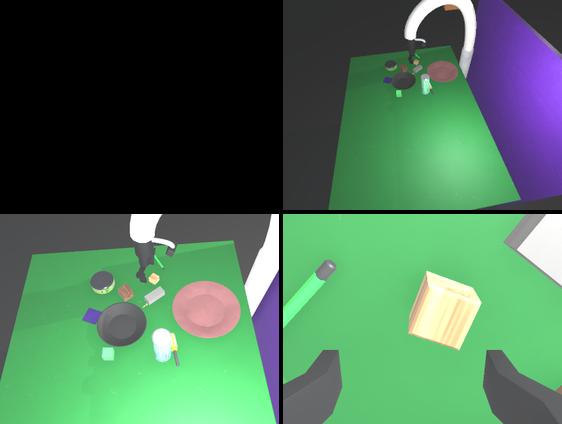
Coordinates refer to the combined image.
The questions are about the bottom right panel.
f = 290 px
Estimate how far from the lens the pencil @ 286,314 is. ~15.8 cm
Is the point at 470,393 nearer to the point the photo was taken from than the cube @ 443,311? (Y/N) N
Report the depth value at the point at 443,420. ~19.6 cm
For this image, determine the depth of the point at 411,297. ~16.2 cm
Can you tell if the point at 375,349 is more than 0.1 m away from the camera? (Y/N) Y
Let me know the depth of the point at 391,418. ~19.5 cm
